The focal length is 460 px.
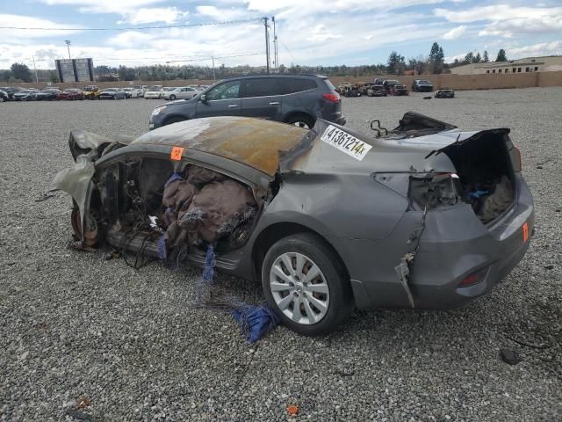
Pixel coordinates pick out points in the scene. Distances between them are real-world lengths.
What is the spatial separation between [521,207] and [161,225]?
119 inches

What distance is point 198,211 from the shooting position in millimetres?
3629

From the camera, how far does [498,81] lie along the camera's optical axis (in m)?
46.4

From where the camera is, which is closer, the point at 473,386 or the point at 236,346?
the point at 473,386

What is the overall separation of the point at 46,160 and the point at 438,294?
10.2 m

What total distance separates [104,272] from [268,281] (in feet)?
6.22

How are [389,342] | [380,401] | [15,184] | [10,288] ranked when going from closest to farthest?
[380,401] → [389,342] → [10,288] → [15,184]

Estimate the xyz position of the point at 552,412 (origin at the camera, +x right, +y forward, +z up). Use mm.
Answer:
(1409, 2367, -1044)

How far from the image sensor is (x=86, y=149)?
200 inches

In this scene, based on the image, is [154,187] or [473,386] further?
[154,187]

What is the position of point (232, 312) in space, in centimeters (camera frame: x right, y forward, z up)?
(-37, 348, -77)

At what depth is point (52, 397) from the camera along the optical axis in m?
2.66

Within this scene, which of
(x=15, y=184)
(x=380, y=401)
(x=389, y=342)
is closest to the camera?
(x=380, y=401)

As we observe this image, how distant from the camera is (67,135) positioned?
15320 millimetres

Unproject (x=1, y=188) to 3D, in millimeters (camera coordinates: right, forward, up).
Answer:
(-4803, 7844, 385)

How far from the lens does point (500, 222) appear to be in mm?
2904

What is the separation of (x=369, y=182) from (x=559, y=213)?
12.6 feet

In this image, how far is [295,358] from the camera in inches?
116

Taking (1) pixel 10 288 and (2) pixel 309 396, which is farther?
(1) pixel 10 288

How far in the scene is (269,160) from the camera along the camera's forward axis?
371 cm

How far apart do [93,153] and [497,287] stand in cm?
410

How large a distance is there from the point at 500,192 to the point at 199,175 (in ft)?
7.64

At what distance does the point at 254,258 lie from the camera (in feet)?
11.2
